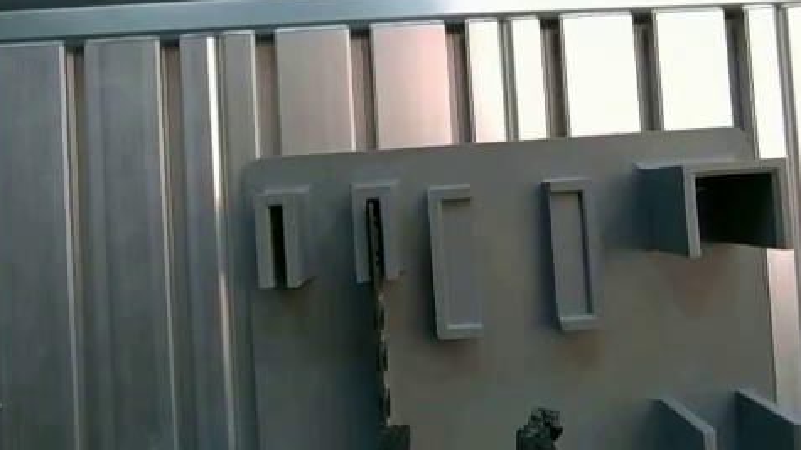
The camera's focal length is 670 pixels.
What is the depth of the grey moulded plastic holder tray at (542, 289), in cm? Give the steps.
Real size: about 20.8 cm
Edges: (256, 366), (769, 332)
Size in the image = sqrt((769 - 256)^2 + (366 - 332)^2) = 514 px
Depth = focal length * real size / size in the image = 670 * 20.8 / 514 = 27.1 cm
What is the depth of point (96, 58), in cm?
27.4
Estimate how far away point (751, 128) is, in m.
0.281
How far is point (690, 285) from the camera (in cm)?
27.1
